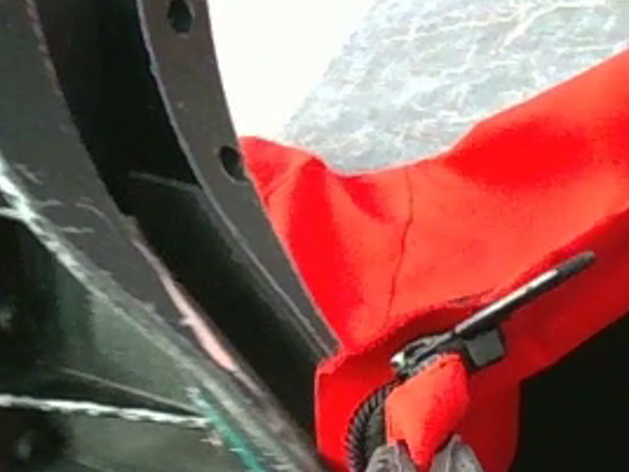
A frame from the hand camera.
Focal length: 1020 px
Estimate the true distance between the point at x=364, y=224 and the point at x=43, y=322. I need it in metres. about 0.338 m
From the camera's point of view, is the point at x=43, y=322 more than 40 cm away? no
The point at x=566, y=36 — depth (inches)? about 21.5 in
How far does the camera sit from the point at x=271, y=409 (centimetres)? about 18.6 cm
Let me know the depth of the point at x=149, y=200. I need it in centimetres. about 22.3 cm
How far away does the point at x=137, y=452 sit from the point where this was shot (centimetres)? about 20.2 cm
